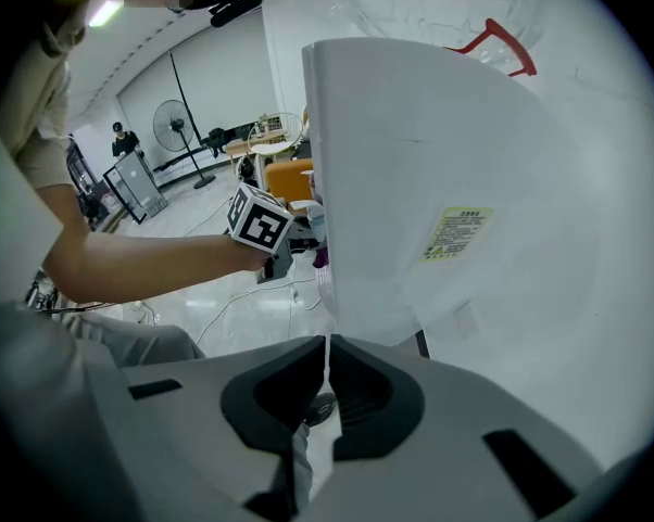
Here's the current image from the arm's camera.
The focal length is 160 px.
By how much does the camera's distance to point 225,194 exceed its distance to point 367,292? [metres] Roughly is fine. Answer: 1.61 meters
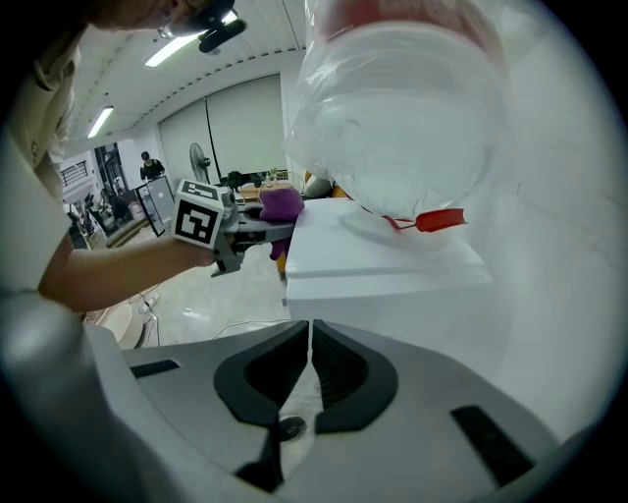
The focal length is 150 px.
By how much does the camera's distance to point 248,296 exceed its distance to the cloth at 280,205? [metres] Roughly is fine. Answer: 0.89 meters
